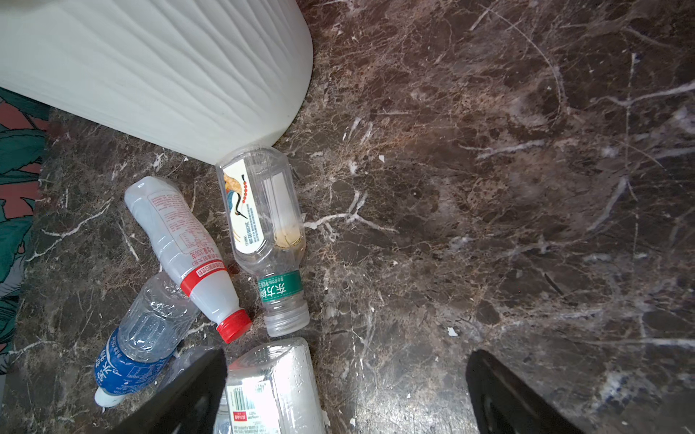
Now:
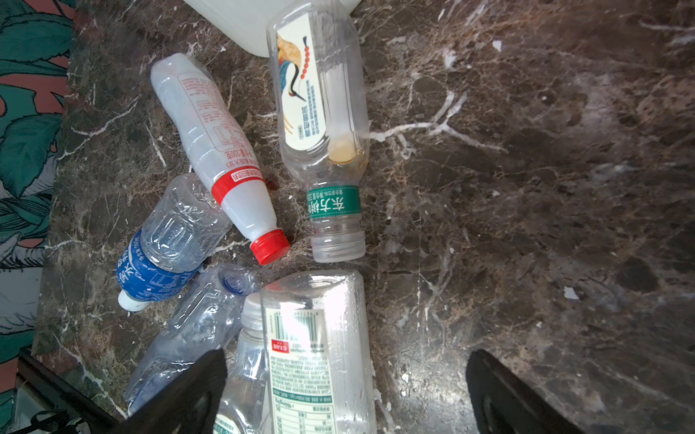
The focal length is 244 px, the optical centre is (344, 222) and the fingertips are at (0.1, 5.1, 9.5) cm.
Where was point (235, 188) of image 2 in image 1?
[201, 282]
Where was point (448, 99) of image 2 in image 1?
[356, 196]
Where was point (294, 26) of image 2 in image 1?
[235, 167]
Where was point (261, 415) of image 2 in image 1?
out of view
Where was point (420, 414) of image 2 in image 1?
out of view
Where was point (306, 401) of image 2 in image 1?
out of view
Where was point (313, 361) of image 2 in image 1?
[266, 424]
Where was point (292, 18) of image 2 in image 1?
[233, 162]
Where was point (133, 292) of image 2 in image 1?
[110, 389]
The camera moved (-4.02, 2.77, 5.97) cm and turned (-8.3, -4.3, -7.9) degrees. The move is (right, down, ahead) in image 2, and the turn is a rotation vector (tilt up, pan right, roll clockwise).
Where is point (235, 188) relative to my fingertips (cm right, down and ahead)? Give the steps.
Match in image 1: (201, 282)
Lens distortion: small, but non-square pixels can throw off triangulation
Depth ≈ 20.6 cm
Right of the camera ≈ -9.2 cm
Down from the camera ≈ -2.7 cm
From the fingertips = (right, down, depth) - fingertips = (-9.2, -2.7, 20.6) - (0.1, 5.1, 9.5) = (-9.3, -7.8, 11.1) cm
Between the fingers? no
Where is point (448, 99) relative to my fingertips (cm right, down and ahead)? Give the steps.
Match in image 1: (356, 196)
Lens distortion: small
With the camera's turn undone = (356, 196) rotated by (8.3, 4.3, 7.9) degrees = (381, 162)
Parallax in x = 381 - 448 = -67 px
Pixels from centre = 381 - 344 = 37 px
Depth = (focal length * move right - pixels from centre * move ahead) / parallax = (244 * (-4.02) - 37 * 5.97) / (-67) = (-980.88 - 220.89) / (-67) = -1201.77 / (-67) = 17.9 cm
Right of the camera ≈ 7.7 cm
Down from the camera ≈ -8.5 cm
From the fingertips = (right, down, depth) - fingertips = (7.7, -8.5, 17.9) - (0.1, 5.1, 9.5) = (7.6, -13.6, 8.4) cm
Between the fingers? no
